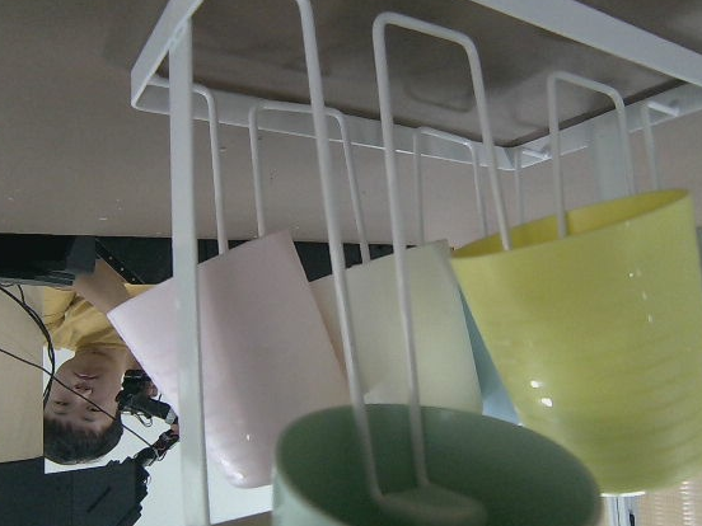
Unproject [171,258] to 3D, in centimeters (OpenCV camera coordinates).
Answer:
(-18.5, -0.5, 61.7)

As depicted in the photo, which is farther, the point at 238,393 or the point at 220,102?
the point at 220,102

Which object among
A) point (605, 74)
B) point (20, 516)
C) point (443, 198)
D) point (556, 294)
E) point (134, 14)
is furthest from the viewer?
point (20, 516)

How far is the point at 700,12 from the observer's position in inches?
8.34

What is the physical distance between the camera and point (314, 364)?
0.725 feet

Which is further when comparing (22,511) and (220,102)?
(22,511)

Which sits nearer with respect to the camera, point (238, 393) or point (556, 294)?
point (556, 294)

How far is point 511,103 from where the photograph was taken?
292mm

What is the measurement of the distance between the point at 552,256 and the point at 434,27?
0.088 m

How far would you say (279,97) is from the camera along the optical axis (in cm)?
27.5

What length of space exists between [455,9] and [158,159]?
0.717 feet

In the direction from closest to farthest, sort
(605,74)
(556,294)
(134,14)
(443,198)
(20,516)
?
(556,294), (134,14), (605,74), (443,198), (20,516)

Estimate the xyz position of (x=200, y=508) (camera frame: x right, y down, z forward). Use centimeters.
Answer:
(-4.2, 6.8, 16.5)

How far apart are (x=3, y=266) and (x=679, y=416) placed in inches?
23.57

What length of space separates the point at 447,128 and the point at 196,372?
0.212 meters

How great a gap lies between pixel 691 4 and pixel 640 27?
0.019m

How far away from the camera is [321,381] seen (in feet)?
0.726

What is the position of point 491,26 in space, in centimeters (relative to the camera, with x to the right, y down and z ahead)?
(5.1, -8.7, 21.5)

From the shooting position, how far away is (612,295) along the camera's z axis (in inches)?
6.86

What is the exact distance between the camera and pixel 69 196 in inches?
17.05

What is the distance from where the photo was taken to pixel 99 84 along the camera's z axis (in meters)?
0.254

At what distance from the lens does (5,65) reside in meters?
0.234

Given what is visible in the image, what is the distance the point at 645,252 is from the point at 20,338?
1.129 m
